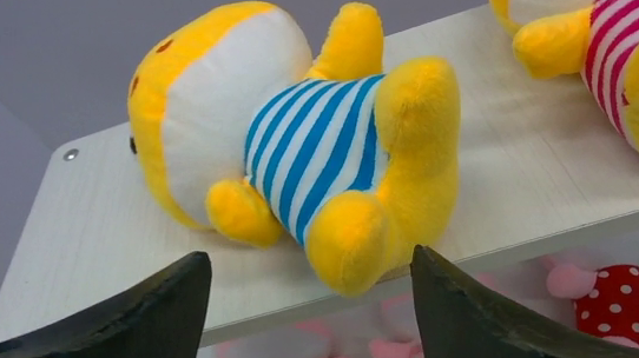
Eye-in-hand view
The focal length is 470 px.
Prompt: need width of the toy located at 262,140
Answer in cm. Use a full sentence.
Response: The width across the toy located at 262,140 works out to 11.8 cm.

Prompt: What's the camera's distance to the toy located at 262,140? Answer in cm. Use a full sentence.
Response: The toy located at 262,140 sits 20.3 cm from the camera.

